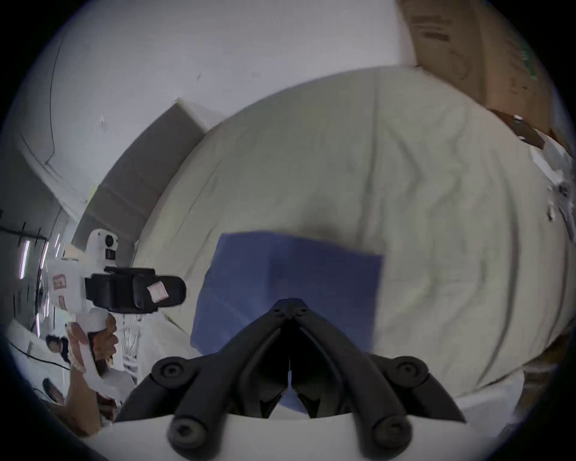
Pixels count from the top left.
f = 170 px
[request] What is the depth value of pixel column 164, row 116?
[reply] 29.3in
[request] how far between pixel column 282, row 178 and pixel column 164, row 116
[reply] 43.6in
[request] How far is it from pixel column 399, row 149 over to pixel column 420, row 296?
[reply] 9.4in
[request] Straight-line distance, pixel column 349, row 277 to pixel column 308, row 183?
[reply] 6.9in
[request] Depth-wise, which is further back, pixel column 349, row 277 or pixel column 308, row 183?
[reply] Pixel column 308, row 183
